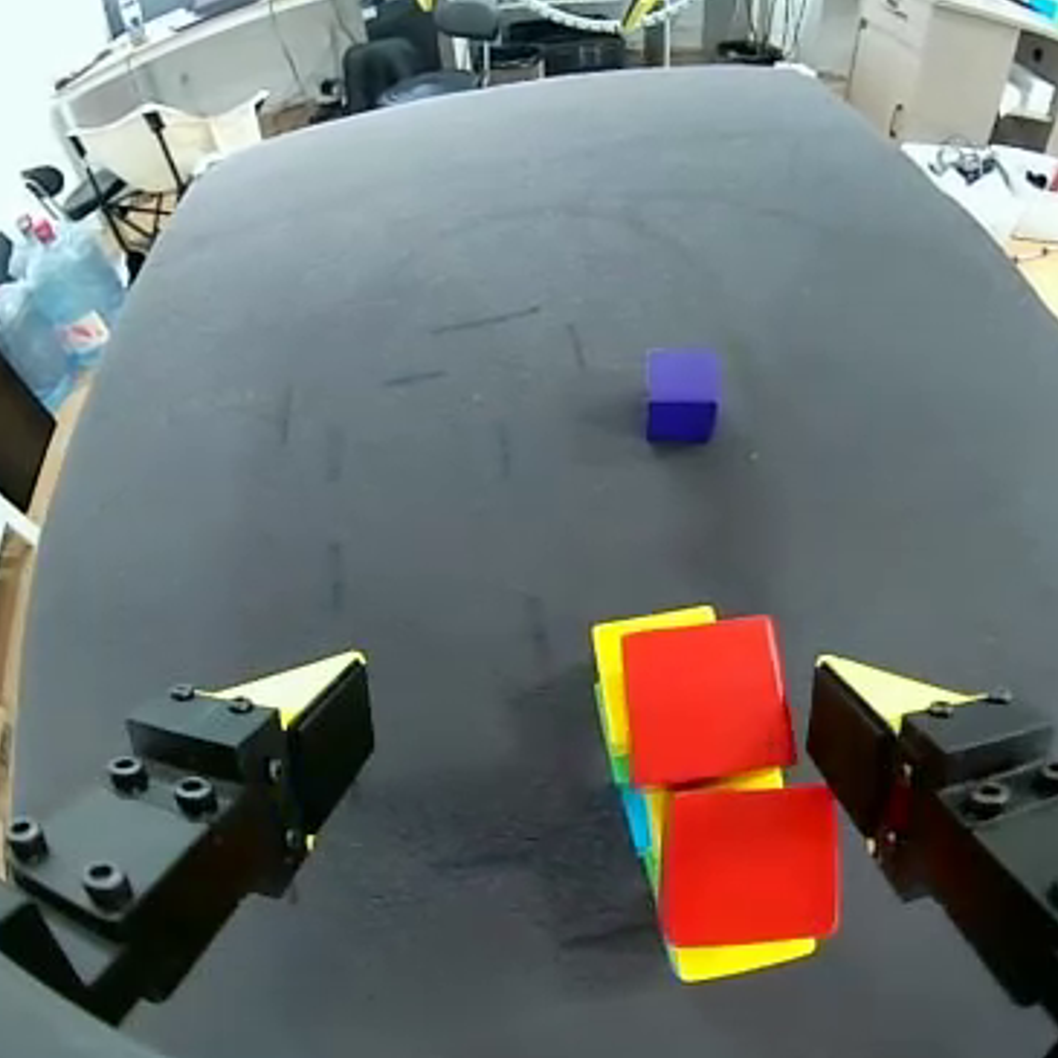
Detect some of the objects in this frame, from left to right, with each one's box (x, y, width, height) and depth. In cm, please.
- plastic water bottle: [41, 220, 87, 113]; 136.9 cm
- beige chair: [70, 90, 200, 177]; 123.2 cm
- black office chair: [342, 38, 93, 78]; 174.0 cm
- red cube: [623, 617, 174, 171]; 10.5 cm
- purple cube: [646, 348, 73, 95]; 26.7 cm
- red cube: [658, 786, 183, 162]; 8.5 cm

